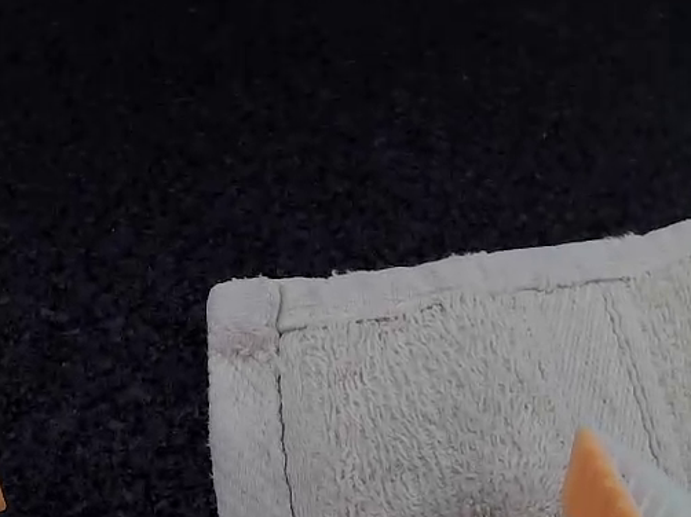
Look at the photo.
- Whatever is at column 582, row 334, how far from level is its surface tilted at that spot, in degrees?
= 0
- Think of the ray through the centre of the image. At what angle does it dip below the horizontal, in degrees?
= 60
